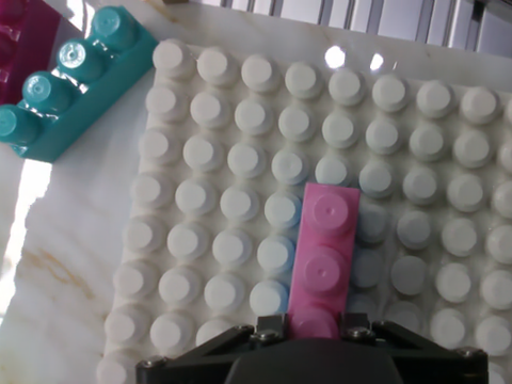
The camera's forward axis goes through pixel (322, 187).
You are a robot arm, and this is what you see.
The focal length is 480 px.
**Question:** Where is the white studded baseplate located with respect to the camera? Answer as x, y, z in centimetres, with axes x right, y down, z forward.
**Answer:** (13.1, -0.5, 34.1)

